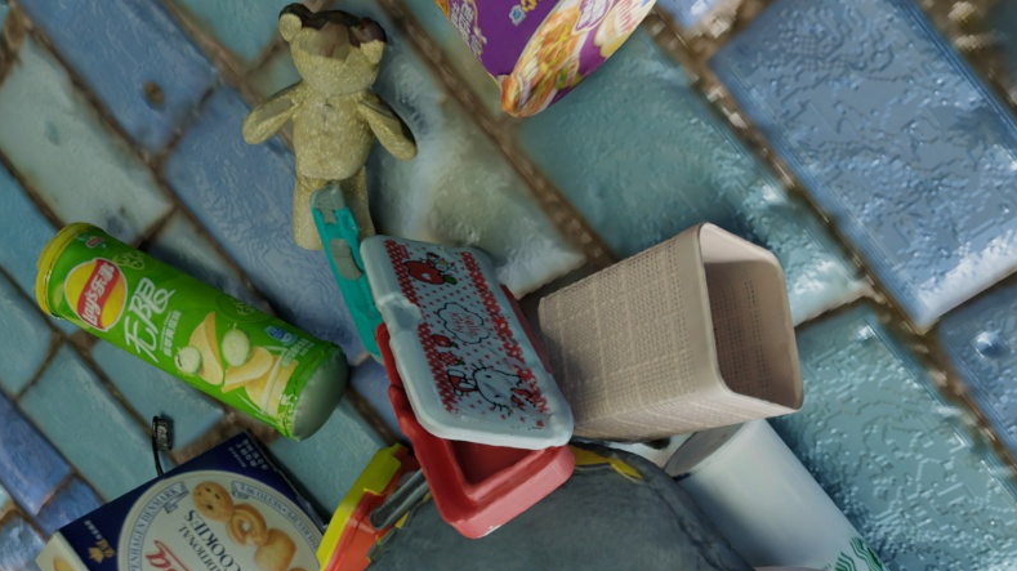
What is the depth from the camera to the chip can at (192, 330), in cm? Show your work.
Opposite edges: (39, 255), (337, 404)
Actual size across the line of sight: about 22.8 cm
Size in pixels = sqrt((337 - 39)^2 + (404 - 255)^2) = 333 px
Focal length: about 1180 px
Depth = focal length * actual size / size in pixels = 1180 * 22.8 / 333 = 80.8 cm
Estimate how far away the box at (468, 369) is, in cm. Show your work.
Opposite edges: (374, 236), (508, 523)
Actual size across the line of sight: about 17.1 cm
Size in pixels = sqrt((508 - 374)^2 + (523 - 236)^2) = 317 px
Depth = focal length * actual size / size in pixels = 1180 * 17.1 / 317 = 63.7 cm
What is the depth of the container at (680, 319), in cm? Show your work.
Opposite edges: (539, 340), (787, 289)
Actual size across the line of sight: about 13.5 cm
Size in pixels = sqrt((787 - 539)^2 + (340 - 289)^2) = 253 px
Depth = focal length * actual size / size in pixels = 1180 * 13.5 / 253 = 63.0 cm
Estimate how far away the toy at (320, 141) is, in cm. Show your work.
Opposite edges: (306, 5), (306, 249)
Actual size across the line of sight: about 14.3 cm
Size in pixels = 249 - 5 = 244 px
Depth = focal length * actual size / size in pixels = 1180 * 14.3 / 244 = 69.2 cm
